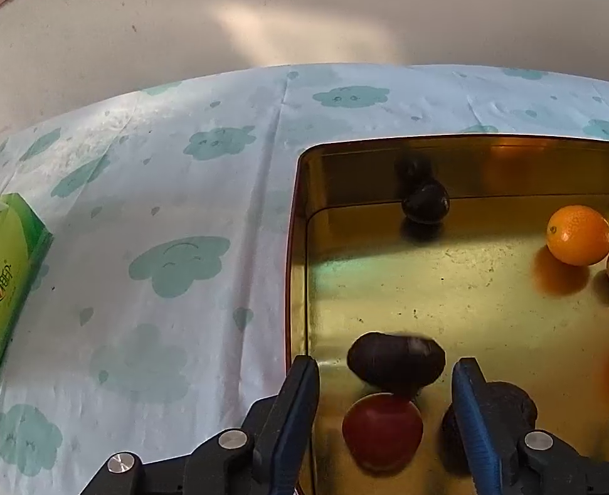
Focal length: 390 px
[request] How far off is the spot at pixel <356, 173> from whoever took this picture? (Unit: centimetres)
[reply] About 21.5 cm
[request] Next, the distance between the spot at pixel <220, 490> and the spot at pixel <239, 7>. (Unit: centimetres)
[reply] About 53.7 cm
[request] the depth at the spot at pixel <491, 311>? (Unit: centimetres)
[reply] About 17.7 cm
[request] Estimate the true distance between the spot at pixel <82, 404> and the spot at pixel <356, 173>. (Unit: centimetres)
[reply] About 20.5 cm
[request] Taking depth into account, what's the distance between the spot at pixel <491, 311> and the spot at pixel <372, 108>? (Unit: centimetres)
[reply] About 21.1 cm
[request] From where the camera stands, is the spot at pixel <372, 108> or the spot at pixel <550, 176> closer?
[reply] The spot at pixel <550, 176>
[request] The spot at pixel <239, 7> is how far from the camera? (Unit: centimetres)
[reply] About 44.6 cm
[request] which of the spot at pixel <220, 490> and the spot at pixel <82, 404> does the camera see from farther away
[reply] The spot at pixel <82, 404>
